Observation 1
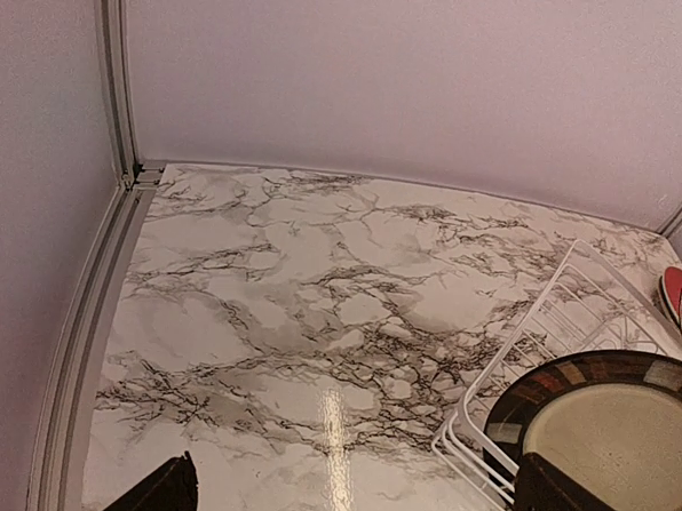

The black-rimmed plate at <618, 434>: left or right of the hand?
right
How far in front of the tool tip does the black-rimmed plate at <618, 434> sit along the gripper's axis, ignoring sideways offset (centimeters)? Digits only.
8.7
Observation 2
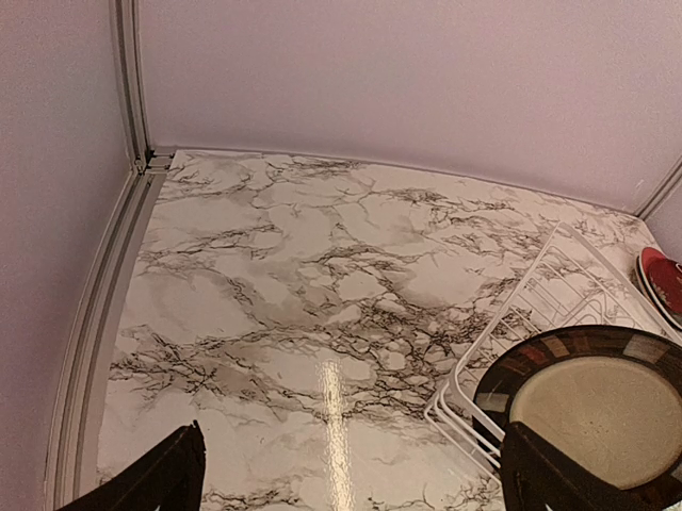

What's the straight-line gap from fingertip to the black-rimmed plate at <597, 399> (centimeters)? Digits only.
22.6
